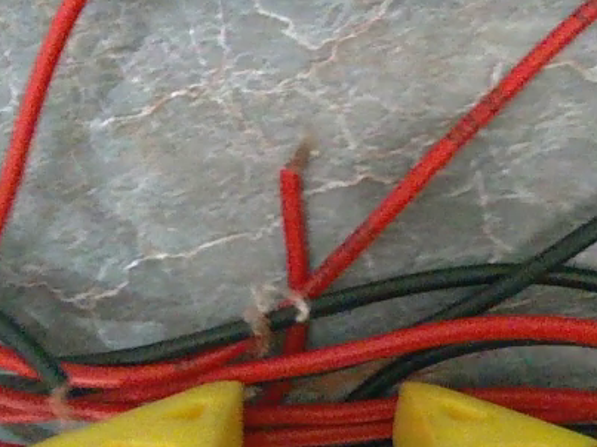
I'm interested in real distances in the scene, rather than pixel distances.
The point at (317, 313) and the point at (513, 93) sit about 47 mm from each other.
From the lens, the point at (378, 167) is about 95 mm away.
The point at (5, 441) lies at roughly 113 mm from the camera.
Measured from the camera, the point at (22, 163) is 106 mm away.
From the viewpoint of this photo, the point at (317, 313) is 97 mm away.
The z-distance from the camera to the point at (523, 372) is 93 mm.
